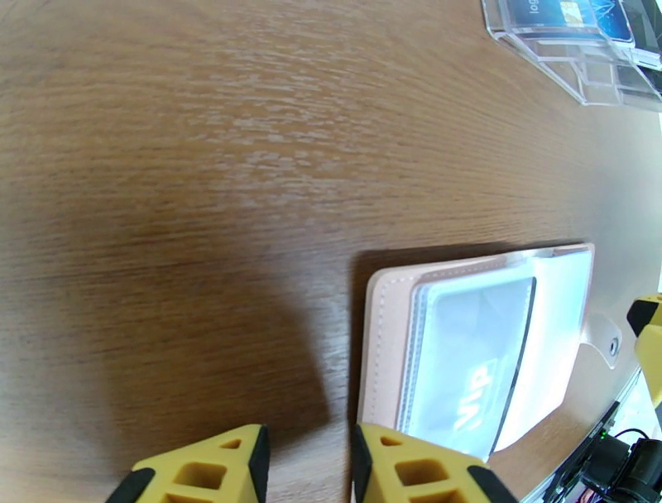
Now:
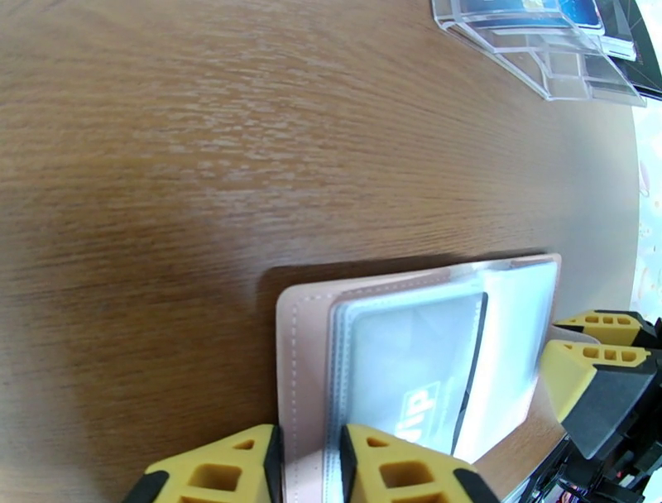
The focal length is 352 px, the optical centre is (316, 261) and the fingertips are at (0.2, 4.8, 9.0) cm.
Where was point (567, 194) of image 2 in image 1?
[600, 192]
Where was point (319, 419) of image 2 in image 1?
[396, 393]
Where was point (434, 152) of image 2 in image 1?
[490, 152]
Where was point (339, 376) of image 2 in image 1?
[418, 353]
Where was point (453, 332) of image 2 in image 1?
[508, 314]
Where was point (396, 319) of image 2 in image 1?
[467, 300]
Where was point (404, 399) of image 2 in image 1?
[468, 374]
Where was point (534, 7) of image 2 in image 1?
[575, 22]
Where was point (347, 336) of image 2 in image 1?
[427, 315]
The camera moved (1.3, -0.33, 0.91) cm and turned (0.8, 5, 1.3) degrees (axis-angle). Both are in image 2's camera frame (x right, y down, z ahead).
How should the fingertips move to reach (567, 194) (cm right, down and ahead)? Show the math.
Same point in image 1: (600, 192)
Lens distortion: too large to triangulate
Depth ≈ 15.2 cm
Right of the camera ≈ 14.0 cm
Down from the camera ≈ -3.8 cm
Offset = (right, down, depth) - fingertips = (14.0, -3.8, 15.2) - (0.2, 4.8, 9.0) = (13.8, -8.6, 6.2) cm
Between the fingers? no
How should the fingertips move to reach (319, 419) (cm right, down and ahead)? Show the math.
Same point in image 1: (396, 393)
Lens distortion: too large to triangulate
Depth ≈ 8.6 cm
Right of the camera ≈ 0.1 cm
Down from the camera ≈ 4.2 cm
Offset = (right, down, depth) - fingertips = (0.1, 4.2, 8.6) - (0.2, 4.8, 9.0) = (-0.1, -0.6, -0.4) cm
Between the fingers? yes
